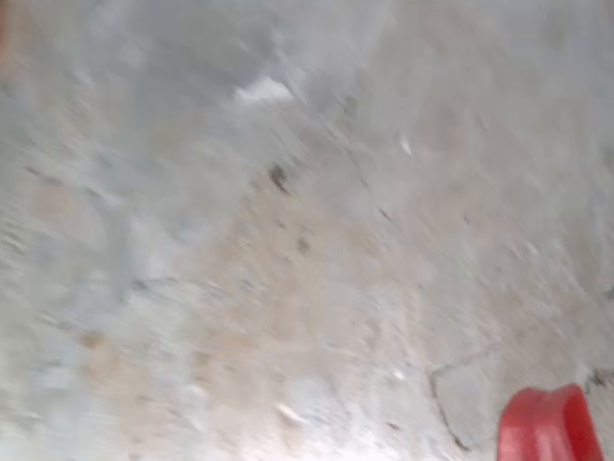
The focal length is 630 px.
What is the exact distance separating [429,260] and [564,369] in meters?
0.038

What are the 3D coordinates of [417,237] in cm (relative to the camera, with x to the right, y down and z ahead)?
(2.4, 0.1, 13.8)

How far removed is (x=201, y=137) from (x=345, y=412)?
0.209 feet

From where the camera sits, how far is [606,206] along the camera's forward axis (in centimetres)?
12.5

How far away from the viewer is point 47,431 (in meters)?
0.166

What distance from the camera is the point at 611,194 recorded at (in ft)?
0.410

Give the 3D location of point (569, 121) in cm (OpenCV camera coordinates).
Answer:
(5.5, -2.2, 12.8)

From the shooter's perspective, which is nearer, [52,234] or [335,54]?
[335,54]

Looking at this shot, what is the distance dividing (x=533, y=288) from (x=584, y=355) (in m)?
0.018

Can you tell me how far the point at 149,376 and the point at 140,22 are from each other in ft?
0.233

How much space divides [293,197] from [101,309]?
0.051m

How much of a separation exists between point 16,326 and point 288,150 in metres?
0.075

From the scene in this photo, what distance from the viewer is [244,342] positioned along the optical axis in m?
0.151

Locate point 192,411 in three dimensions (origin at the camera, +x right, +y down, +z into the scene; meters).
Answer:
(-0.025, 0.040, 0.155)

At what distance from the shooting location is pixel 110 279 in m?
0.160

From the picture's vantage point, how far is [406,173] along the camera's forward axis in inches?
5.47

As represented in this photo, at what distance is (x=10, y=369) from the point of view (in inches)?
6.62

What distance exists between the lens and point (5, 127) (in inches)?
6.53

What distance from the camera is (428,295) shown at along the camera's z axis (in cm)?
13.8

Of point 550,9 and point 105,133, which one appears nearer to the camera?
point 550,9
